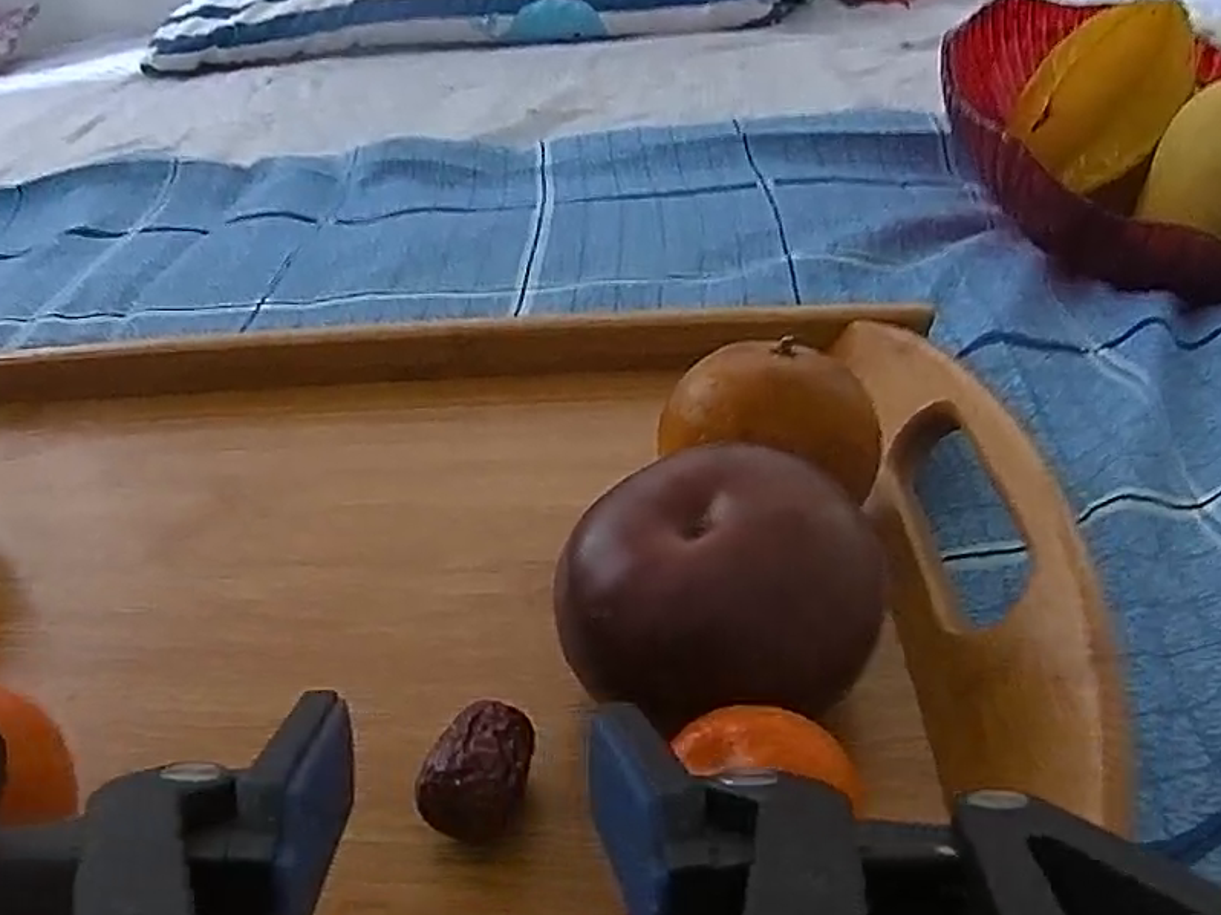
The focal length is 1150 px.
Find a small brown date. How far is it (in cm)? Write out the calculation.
Position in the image: (478, 767)
Opposite edges: (447, 837), (513, 706)
Size in the image = sqrt((513 - 447)^2 + (837 - 706)^2) = 147 px
Actual size: about 2.7 cm
Depth = focal length * actual size / size in the image = 1150 * 2.7 / 147 = 21.1 cm
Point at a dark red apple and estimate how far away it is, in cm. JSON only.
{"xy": [719, 583], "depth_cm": 20.0}
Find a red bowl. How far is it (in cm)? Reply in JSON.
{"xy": [1148, 236], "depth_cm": 39.5}
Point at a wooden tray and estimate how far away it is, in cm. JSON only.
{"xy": [337, 450], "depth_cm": 34.3}
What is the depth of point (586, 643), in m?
0.216
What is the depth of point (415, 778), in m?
0.222
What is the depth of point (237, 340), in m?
0.387
